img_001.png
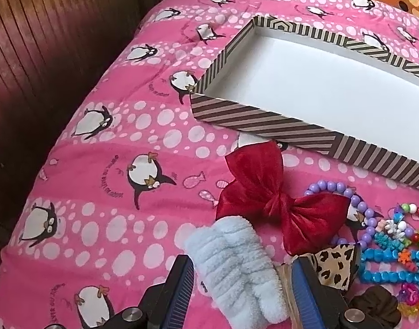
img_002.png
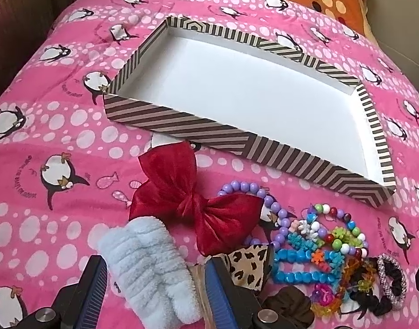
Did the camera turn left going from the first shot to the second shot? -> No.
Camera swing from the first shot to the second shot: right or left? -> Right.
